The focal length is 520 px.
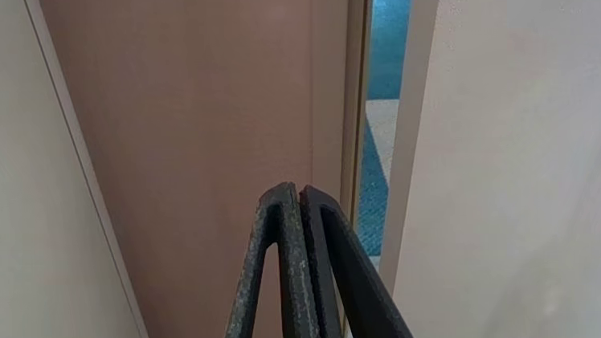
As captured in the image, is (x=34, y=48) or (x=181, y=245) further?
(x=181, y=245)

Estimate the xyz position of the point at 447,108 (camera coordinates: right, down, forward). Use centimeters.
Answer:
(12.6, -5.1, 47.4)

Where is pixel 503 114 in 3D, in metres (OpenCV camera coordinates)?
(0.176, -0.046, 0.480)

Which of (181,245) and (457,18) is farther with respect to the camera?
(181,245)

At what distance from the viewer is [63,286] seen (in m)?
0.50

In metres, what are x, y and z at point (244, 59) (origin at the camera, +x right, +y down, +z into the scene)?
(-0.067, -0.128, 0.625)

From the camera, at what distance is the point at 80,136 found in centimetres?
62.0

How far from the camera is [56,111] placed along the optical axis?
557 mm

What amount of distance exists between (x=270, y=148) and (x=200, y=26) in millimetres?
175

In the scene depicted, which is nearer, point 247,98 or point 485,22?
point 485,22

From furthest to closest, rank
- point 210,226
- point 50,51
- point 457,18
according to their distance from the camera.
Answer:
point 210,226
point 50,51
point 457,18

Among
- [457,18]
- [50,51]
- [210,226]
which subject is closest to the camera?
[457,18]

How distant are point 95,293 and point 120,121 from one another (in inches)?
8.41

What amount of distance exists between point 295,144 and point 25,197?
13.41 inches

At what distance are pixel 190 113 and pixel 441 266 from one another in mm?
350

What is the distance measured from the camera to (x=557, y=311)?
0.64m

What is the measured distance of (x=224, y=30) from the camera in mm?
606

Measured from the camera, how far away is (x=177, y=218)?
2.407ft

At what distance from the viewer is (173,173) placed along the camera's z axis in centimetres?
69.5

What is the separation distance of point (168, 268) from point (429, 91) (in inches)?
19.41

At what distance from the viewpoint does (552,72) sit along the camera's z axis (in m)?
0.46

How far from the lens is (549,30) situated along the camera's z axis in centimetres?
43.8

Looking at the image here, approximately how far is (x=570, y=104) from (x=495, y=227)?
0.463ft
